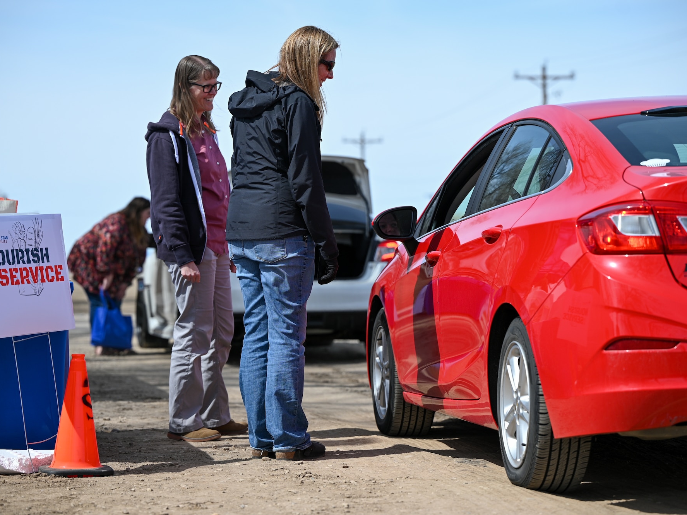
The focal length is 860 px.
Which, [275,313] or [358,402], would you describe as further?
[358,402]

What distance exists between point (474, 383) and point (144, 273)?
7966 mm

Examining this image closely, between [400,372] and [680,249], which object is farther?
[400,372]

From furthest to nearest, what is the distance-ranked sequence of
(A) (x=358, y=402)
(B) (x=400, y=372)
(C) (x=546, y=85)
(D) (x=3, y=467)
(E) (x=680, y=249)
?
(C) (x=546, y=85) > (A) (x=358, y=402) > (B) (x=400, y=372) > (D) (x=3, y=467) > (E) (x=680, y=249)

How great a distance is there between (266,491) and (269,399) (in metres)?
0.69

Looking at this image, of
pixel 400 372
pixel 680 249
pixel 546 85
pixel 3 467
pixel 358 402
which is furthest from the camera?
pixel 546 85

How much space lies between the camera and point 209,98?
5121 mm

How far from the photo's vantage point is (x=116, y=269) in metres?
10.4

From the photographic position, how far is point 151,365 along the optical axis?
968cm

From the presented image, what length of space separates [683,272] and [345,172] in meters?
6.83

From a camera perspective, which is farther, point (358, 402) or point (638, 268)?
point (358, 402)

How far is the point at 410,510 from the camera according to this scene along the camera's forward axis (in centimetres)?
321

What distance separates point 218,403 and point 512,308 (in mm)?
2382

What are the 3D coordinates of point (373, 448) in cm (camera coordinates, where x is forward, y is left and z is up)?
(461, -16, -103)

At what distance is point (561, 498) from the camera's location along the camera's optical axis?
3.29 meters

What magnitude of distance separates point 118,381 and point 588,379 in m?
6.02

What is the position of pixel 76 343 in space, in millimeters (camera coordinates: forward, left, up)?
(12252, 3822, -1231)

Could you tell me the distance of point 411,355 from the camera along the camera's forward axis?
4.56m

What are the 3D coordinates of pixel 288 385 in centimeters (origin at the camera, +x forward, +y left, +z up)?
(418, 27, -63)

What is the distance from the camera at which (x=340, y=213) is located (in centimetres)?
895

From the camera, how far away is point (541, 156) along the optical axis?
141 inches

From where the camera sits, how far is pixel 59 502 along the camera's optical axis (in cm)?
341

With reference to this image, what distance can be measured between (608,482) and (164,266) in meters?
7.38
